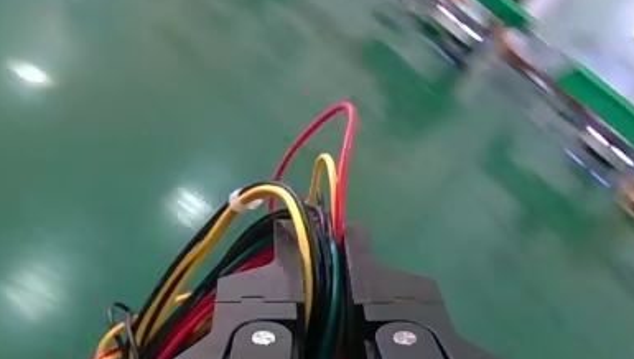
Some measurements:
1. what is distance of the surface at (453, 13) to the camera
5.50 m
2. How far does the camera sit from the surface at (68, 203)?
1.85 m
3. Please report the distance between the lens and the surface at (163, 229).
1.98 m
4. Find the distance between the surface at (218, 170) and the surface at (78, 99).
0.49 m
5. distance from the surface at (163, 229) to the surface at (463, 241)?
1.52 m
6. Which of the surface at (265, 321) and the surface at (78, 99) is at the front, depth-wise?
the surface at (265, 321)
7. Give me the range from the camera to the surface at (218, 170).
2.37 m
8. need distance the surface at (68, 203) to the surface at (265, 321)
1.85 m
